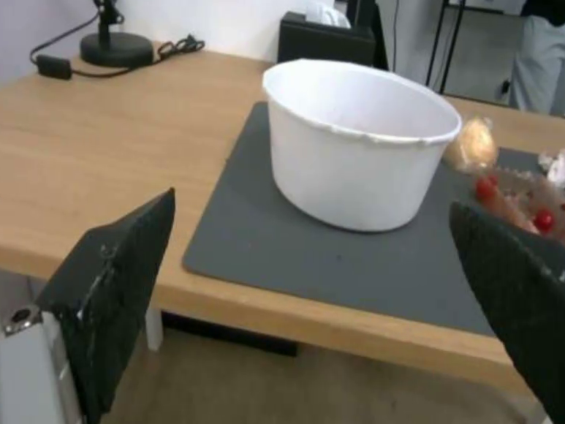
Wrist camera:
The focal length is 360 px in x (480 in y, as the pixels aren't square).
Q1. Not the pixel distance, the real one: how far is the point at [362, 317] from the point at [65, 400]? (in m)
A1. About 0.259m

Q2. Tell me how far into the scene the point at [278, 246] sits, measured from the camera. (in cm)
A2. About 35.1cm

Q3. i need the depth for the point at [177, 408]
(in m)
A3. About 1.075m

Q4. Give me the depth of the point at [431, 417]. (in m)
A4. About 1.140m

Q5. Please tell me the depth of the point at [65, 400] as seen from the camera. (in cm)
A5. About 6.9cm

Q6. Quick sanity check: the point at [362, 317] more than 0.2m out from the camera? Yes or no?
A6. Yes

